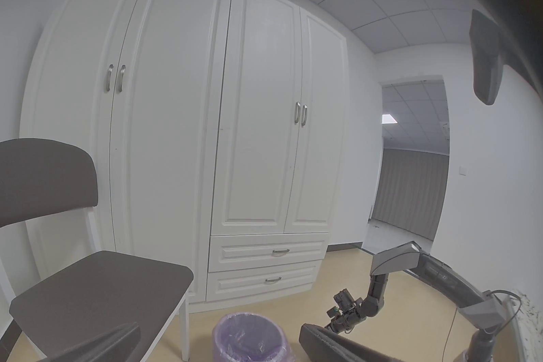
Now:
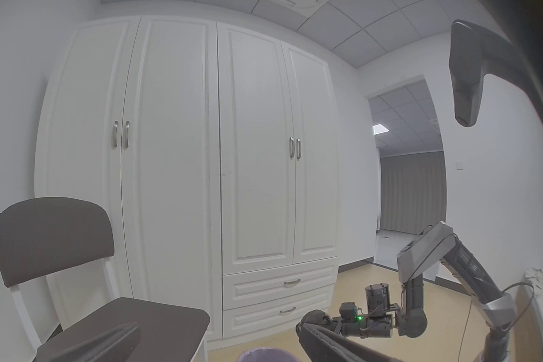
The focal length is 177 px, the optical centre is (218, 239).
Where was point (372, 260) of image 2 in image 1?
[360, 245]
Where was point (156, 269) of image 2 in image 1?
[142, 223]
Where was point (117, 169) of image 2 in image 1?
[107, 114]
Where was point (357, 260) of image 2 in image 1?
[345, 242]
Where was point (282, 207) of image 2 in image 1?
[279, 173]
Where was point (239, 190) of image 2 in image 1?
[236, 148]
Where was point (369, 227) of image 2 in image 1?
[362, 213]
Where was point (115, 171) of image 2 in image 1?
[106, 117]
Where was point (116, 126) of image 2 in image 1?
[110, 70]
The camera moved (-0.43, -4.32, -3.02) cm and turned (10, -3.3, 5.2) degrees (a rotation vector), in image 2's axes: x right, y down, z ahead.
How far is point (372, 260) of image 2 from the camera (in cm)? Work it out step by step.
Match in image 1: (360, 245)
Lens distortion: too large to triangulate
Depth ≈ 205.5 cm
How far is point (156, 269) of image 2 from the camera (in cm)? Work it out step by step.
Match in image 1: (142, 223)
Lens distortion: small
Without the rotation = (142, 223) rotated by (-10, 3.3, -5.2) degrees = (154, 260)
Shift in y = 260 − 269 = -9 px, too small to triangulate
Depth ≈ 70.6 cm
